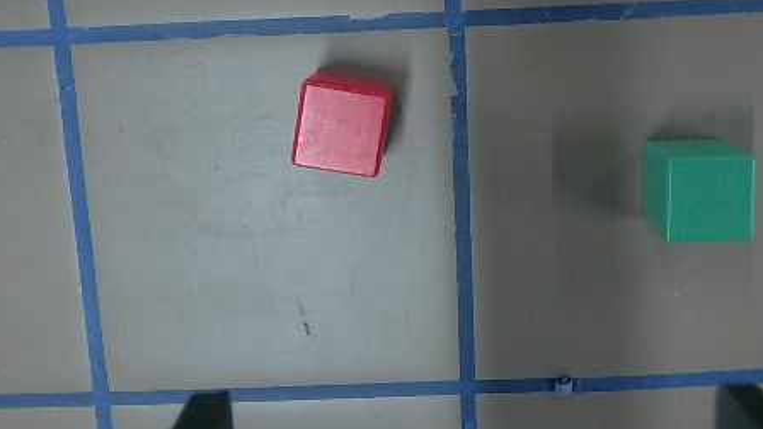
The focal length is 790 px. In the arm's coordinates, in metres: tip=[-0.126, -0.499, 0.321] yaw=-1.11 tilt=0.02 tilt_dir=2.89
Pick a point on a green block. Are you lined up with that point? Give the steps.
Green block: at (699, 183)
Where the gripper would land: (437, 147)
Gap right in the image ~ 0.141 m
Gap up in the image ~ -0.014 m
Image right, in the arm's axes = (cos(yaw), sin(yaw)) = (cos(-1.11), sin(-1.11)) = (0.445, -0.896)
Image up, in the arm's axes = (-sin(yaw), cos(yaw)) = (0.896, 0.445)
Move = gap right * image right + gap up * image up = 0.141 * (0.445, -0.896) + (-0.014) * (0.896, 0.445) = (0.050, -0.133) m
Goal = tip + move = (-0.126, -0.499) + (0.050, -0.133) = (-0.076, -0.632) m
Length of the move = sqrt(0.050**2 + (-0.133)**2) = 0.142 m
Lined up (within 0.02 m)? 0.142 >= 0.02, so no
